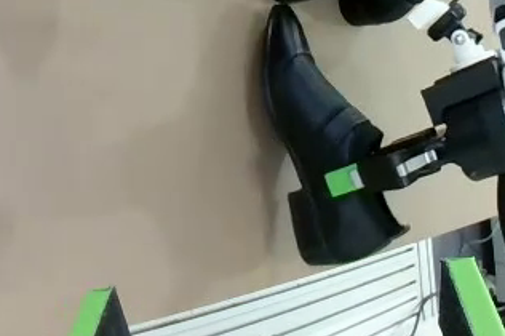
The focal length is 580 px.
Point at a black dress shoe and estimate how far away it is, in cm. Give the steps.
Pixel: (326, 135)
Endpoints: (290, 9), (358, 257)
Span in pixels = √((358 − 290)² + (257 − 9)²) = 257 px
Actual span ≈ 26.2 cm
Depth = focal length × actual span / span in pixels = 580 × 26.2 / 257 = 59.1 cm
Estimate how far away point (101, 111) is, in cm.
48.4
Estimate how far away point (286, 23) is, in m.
0.59
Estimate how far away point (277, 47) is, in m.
0.58
